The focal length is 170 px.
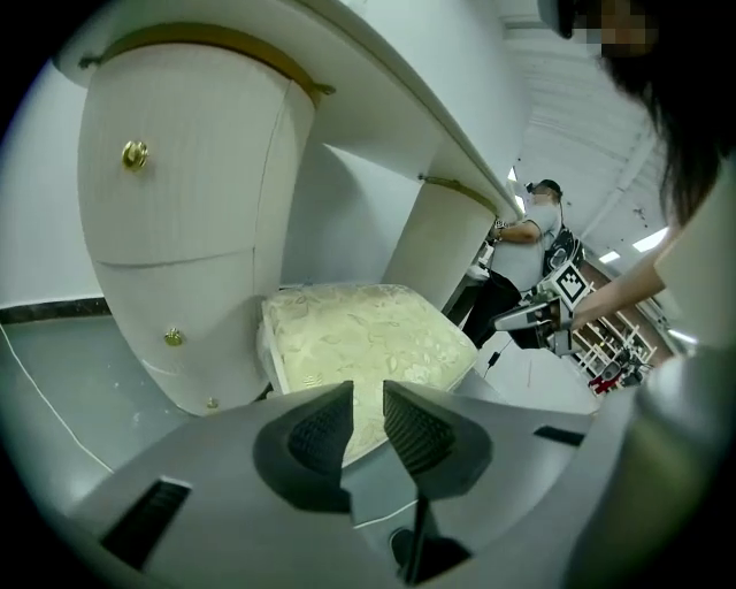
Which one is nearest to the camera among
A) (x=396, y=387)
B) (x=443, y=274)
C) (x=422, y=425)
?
(x=422, y=425)

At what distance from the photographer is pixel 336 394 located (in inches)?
3.45

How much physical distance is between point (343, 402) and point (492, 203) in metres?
0.589

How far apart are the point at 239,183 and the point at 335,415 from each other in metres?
0.239

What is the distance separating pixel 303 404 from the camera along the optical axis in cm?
7.4

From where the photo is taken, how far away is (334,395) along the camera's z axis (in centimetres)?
8.6

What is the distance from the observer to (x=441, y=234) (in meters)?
0.519

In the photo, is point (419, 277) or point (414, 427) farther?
point (419, 277)

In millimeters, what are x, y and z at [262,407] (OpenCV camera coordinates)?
(-50, 55, 66)

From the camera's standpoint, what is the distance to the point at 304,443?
0.059 m

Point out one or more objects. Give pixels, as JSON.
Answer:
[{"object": "stool", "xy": [355, 341]}, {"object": "person", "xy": [522, 246]}]

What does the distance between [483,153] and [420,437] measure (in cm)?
41.0

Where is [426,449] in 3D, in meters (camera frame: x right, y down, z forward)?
(0.028, 0.074, 0.063)

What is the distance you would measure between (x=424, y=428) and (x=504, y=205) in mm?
562

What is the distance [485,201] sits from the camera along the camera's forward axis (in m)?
0.415

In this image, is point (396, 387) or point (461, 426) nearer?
point (461, 426)

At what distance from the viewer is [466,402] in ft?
0.219

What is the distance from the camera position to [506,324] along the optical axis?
25.2 centimetres
